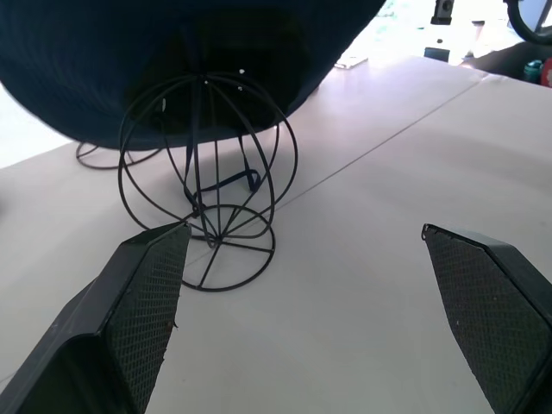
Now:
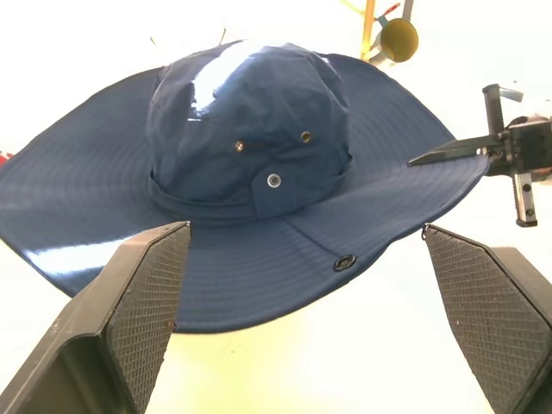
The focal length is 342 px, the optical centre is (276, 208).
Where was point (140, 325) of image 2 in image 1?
on the gripper
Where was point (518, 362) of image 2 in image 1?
on the gripper
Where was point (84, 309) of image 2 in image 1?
on the gripper
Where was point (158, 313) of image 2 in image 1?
on the gripper
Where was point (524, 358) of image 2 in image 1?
on the gripper
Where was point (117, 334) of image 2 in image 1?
on the gripper
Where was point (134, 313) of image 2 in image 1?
on the gripper
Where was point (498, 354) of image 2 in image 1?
on the gripper
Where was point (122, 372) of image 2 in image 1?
on the gripper
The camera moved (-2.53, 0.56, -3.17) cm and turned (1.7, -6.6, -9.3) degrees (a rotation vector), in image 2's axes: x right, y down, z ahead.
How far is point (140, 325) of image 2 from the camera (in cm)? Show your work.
Same point in image 1: it moves with the camera, so can't triangulate
Depth: about 6.7 cm
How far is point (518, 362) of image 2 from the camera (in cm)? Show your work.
Same point in image 1: it moves with the camera, so can't triangulate
Depth: about 6.4 cm
